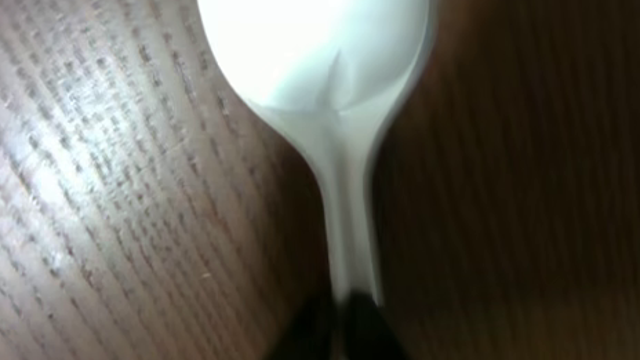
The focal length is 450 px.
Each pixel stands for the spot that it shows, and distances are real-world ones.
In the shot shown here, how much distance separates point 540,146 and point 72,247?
0.093 m

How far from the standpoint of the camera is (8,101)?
0.077m

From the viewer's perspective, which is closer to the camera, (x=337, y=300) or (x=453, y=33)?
(x=453, y=33)

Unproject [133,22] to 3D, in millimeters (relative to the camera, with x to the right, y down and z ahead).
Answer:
(-30, -26, 73)

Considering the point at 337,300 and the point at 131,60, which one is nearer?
the point at 131,60

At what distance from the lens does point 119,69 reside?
2.97 inches

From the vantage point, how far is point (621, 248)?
95mm

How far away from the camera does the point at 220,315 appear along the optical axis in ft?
0.321

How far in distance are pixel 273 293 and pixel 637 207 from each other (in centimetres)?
7.8

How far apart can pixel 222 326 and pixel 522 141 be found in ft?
0.238

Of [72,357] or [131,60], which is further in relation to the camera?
[72,357]

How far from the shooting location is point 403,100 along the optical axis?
79 millimetres

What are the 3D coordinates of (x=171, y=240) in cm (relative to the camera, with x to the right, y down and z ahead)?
(-2.9, 1.2, 9.0)

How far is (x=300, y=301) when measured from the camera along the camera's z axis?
96 mm

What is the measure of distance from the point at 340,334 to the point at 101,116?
65 millimetres

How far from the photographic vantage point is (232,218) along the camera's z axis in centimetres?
8.8

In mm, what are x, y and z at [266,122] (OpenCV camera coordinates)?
(-9, -10, 80)

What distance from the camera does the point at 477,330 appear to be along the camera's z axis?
102mm

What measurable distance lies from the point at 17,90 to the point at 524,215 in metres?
0.097

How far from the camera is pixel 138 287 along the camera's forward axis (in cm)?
9.4

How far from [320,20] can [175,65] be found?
26 mm
